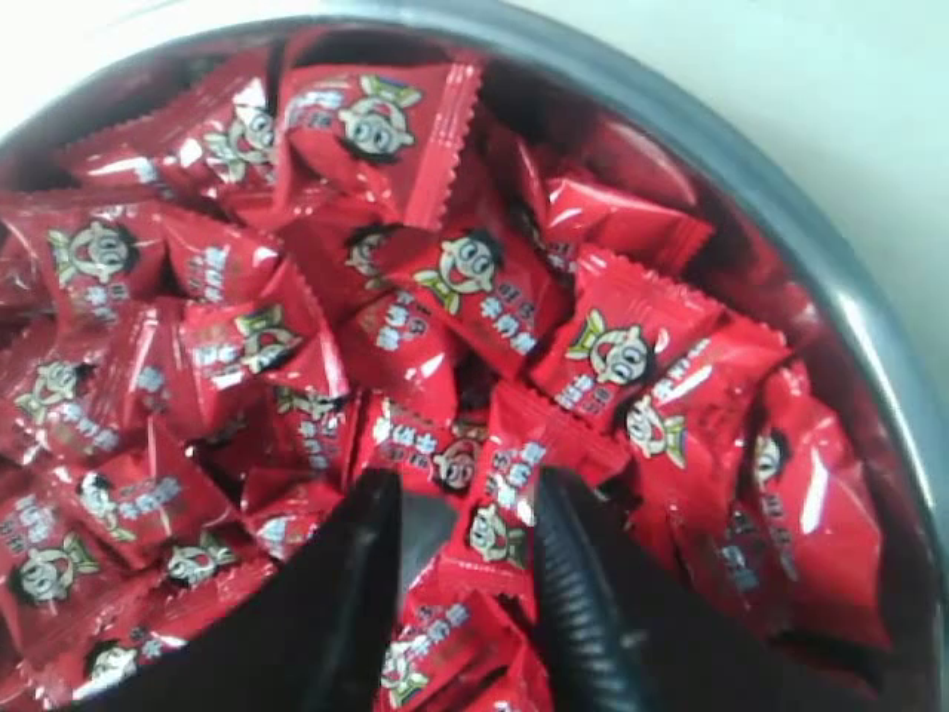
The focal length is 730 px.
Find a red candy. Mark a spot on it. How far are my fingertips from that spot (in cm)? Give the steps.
Where the fingertips would meet: pixel (469, 519), depth ≈ 12.0 cm
Red candy: pixel (638, 319), depth ≈ 13.5 cm
Ahead = object depth − fingertip depth = 13.5 − 12.0 = 1.5 cm
Right of the fingertips ≈ 3.1 cm
Down from the fingertips ≈ -3.3 cm
Total distance = √(ahead² + right² + down²) = √(1.5² + 3.1² + (-3.3)²) = 4.8 cm
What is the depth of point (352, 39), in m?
0.13
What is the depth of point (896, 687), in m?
0.12
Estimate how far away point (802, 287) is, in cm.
11.5
